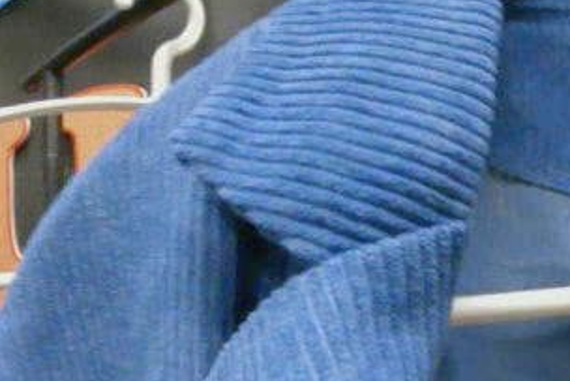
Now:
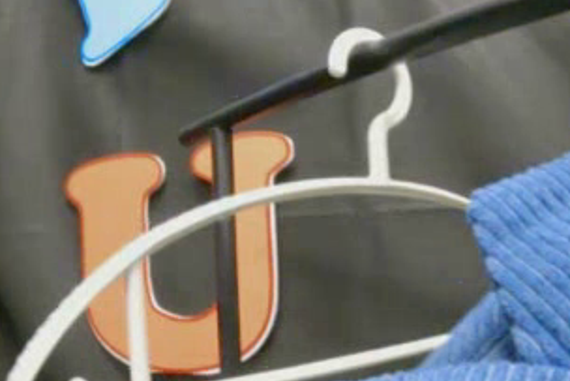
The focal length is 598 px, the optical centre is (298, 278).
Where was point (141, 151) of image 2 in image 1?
[8, 109]
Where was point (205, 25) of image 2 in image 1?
out of view
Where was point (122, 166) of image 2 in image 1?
out of view
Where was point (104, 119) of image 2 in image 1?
out of view
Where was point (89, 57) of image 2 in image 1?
out of view
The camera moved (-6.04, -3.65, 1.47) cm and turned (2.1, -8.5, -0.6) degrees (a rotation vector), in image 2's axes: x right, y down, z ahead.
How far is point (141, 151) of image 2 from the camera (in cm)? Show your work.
Same point in image 1: (8, 109)
Lens distortion: too large to triangulate
Depth by eye ≈ 63.5 cm
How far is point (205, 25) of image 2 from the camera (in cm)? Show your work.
Same point in image 1: out of view, so can't triangulate
Depth by eye ≈ 60.0 cm
